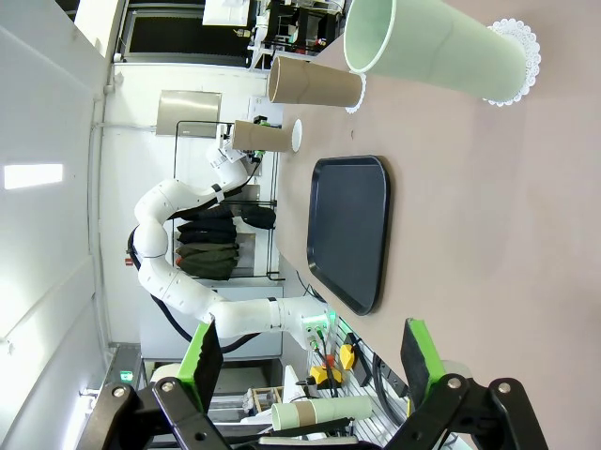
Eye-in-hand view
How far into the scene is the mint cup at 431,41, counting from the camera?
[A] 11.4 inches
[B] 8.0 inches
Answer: [B] 8.0 inches
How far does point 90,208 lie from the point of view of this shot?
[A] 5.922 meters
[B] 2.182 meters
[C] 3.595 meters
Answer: [C] 3.595 meters
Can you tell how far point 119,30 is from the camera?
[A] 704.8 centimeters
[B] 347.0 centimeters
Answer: [B] 347.0 centimeters
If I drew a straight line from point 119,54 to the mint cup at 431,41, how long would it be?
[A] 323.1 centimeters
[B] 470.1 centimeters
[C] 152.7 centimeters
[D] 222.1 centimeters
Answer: [B] 470.1 centimeters
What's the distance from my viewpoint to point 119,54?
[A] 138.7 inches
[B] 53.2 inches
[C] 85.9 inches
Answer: [A] 138.7 inches
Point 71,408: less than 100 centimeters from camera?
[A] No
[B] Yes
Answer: [A] No
